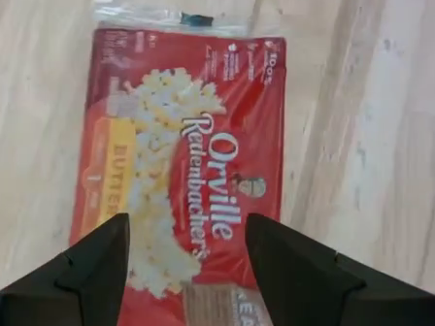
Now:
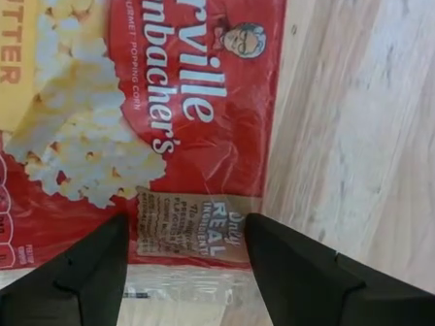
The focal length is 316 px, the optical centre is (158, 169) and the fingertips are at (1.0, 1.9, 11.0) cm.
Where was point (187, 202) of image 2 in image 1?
[220, 294]
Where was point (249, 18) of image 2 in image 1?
[254, 174]
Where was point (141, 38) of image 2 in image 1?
[186, 186]
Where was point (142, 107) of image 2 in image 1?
[186, 228]
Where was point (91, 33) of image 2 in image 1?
[160, 185]
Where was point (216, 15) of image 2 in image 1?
[232, 172]
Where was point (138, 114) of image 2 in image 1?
[183, 232]
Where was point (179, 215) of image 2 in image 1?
[218, 307]
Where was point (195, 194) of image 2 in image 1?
[223, 285]
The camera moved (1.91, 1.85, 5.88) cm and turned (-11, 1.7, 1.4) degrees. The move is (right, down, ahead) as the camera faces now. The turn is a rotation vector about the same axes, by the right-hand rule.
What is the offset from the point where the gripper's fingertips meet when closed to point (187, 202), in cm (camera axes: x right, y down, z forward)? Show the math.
Same point in image 1: (220, 294)
Lens distortion: small
Without the rotation = (220, 294) rotated by (11, -1.7, -1.4) degrees = (209, 226)
Disparity in y = 226 − 202 = 24 px
Pixels from centre = 226 − 169 = 57 px
Depth = (focal length × move down − pixels from centre × move ahead) ÷ disparity = (316 × 1.85 − 57 × 5.88) ÷ 24 = (584.6 − 335.16) ÷ 24 = 249.44 ÷ 24 = 10.4 cm
Right of the camera = (x − centre x) × depth ÷ focal length = (187 − 158) × 10.4 ÷ 316 = 1.0 cm
Down from the camera = (y − centre y) × depth ÷ focal length = (202 − 169) × 10.4 ÷ 316 = 1.1 cm
Offset = (right, down, depth) − fingertips = (1.0, 1.1, 10.4) − (1.0, 1.9, 11.0) = (0.0, -0.8, -0.6) cm
Between the fingers? yes
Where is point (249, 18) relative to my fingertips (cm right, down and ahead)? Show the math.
Same point in image 1: (254, 174)
Lens distortion: small
Without the rotation = (254, 174) rotated by (11, -1.7, -1.4) degrees = (245, 111)
Disparity in y = 111 − 18 = 93 px
Pixels from centre = 111 − 169 = -58 px
Depth = (focal length × move down − pixels from centre × move ahead) ÷ disparity = (316 × 1.85 − (-58) × 5.88) ÷ 93 = (584.6 − (-341.04)) ÷ 93 = 925.64 ÷ 93 = 10.0 cm
Right of the camera = (x − centre x) × depth ÷ focal length = (249 − 158) × 10.0 ÷ 316 = 2.9 cm
Down from the camera = (y − centre y) × depth ÷ focal length = (18 − 169) × 10.0 ÷ 316 = -4.8 cm
Offset = (right, down, depth) − fingertips = (2.9, -4.8, 10.0) − (1.0, 1.9, 11.0) = (1.9, -6.7, -1.0) cm
Between the fingers? no
